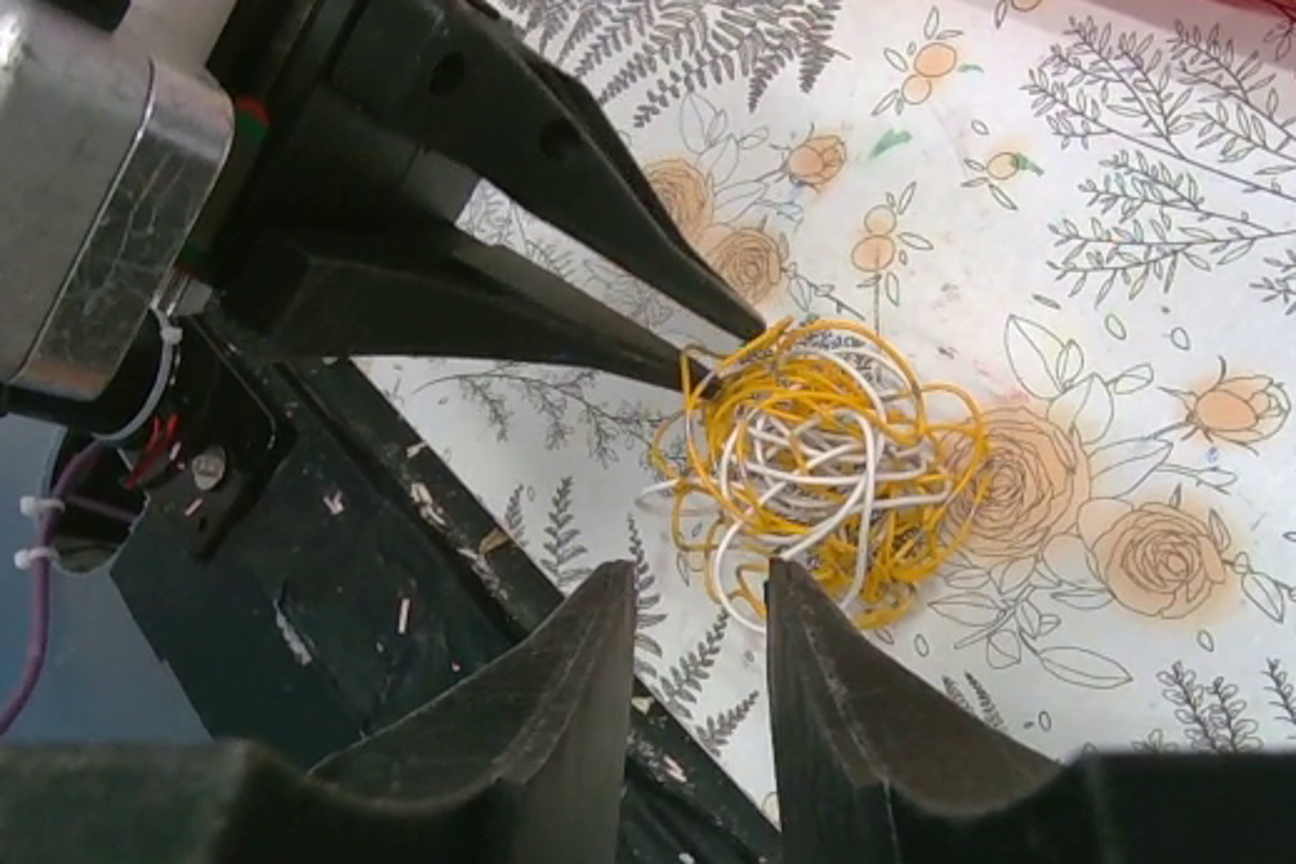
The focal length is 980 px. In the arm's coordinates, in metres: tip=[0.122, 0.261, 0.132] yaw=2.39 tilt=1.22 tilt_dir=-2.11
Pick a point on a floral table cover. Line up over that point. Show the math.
Floral table cover: at (1187, 218)
Going straight down, the gripper lands at: (938, 655)
Offset right in the image ≈ 0.071 m
Offset up in the image ≈ 0.102 m
Image right, in the arm's axes = (cos(yaw), sin(yaw)) = (cos(2.39), sin(2.39)) = (-0.731, 0.683)
Image up, in the arm's axes = (-sin(yaw), cos(yaw)) = (-0.683, -0.731)
Move = offset right * image right + offset up * image up = 0.071 * (-0.731, 0.683) + 0.102 * (-0.683, -0.731) = (-0.122, -0.026) m
New position = tip + move = (0.122, 0.261) + (-0.122, -0.026) = (0.000, 0.235) m
Length of the move = sqrt((-0.122)^2 + (-0.026)^2) = 0.125 m
Lined up before moving (within 0.02 m)? 0.125 >= 0.02, so no
